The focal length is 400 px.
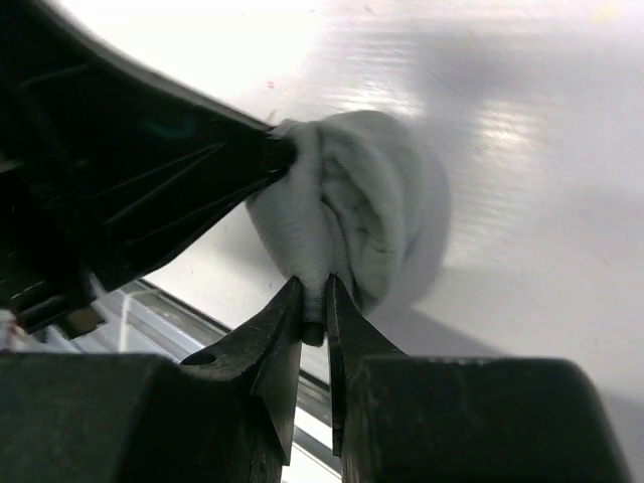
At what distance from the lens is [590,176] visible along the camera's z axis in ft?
0.38

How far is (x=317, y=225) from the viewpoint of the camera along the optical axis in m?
0.15

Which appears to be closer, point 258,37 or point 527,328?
point 527,328

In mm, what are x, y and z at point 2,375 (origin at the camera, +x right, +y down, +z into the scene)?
(-28, 11, 33)

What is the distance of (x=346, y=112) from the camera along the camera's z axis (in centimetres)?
16.3

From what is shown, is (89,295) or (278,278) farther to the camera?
(278,278)

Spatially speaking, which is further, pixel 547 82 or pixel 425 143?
pixel 425 143

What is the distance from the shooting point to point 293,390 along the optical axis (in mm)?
113

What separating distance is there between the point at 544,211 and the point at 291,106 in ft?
0.38

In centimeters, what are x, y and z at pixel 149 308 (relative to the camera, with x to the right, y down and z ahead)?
(-11.6, 4.4, 25.1)

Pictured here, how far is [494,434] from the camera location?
0.03 metres

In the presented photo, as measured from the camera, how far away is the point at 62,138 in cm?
9.6

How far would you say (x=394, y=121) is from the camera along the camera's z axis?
0.493ft

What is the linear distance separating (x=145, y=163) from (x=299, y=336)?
0.236ft

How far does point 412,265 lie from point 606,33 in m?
0.09

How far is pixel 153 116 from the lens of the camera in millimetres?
114

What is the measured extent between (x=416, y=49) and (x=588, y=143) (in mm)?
68
